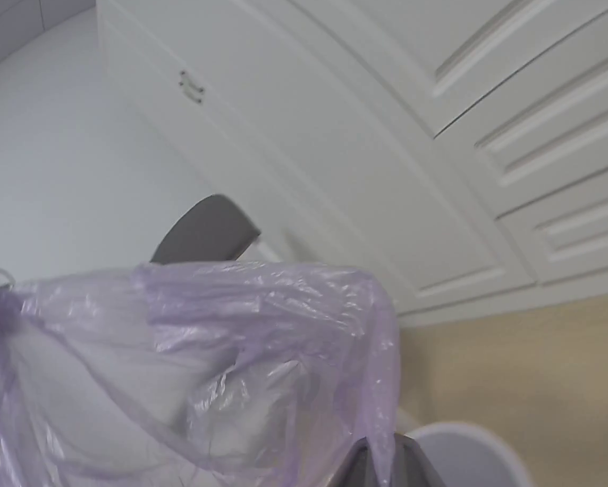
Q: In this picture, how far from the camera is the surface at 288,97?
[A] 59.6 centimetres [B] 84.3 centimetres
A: A
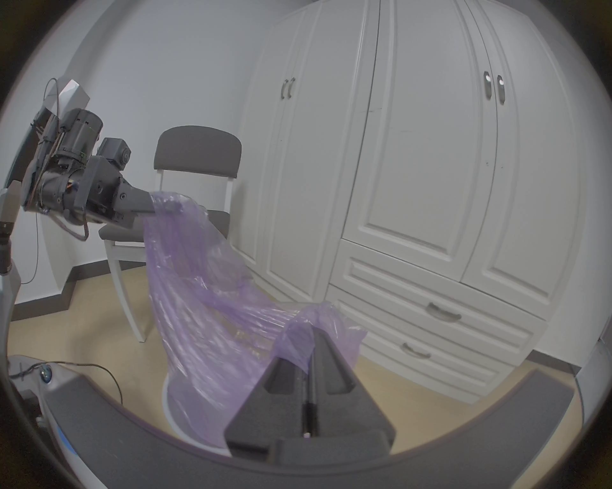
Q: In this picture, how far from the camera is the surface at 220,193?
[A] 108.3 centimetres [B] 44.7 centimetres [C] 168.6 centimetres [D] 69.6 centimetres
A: A
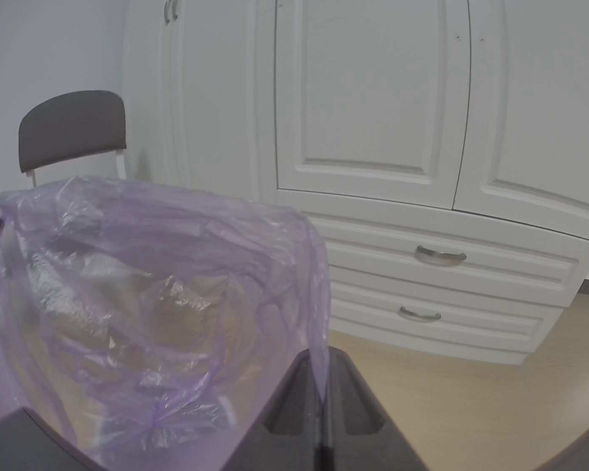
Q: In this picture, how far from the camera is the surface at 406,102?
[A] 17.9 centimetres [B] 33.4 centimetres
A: B
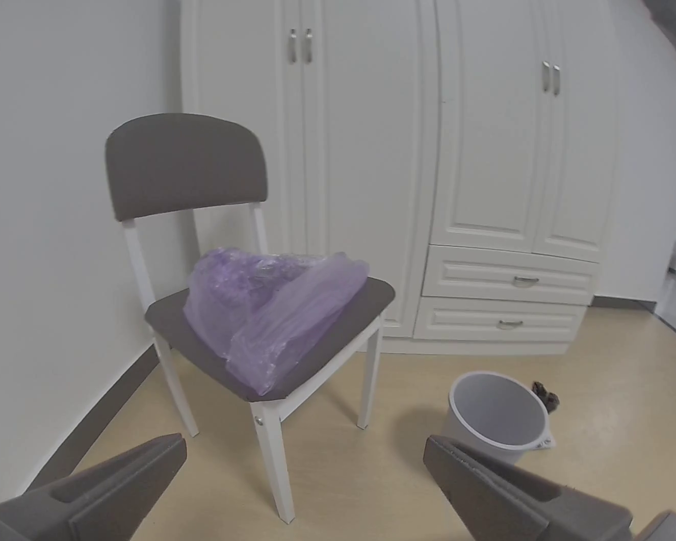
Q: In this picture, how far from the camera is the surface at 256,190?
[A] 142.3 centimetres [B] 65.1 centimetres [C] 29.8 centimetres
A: B
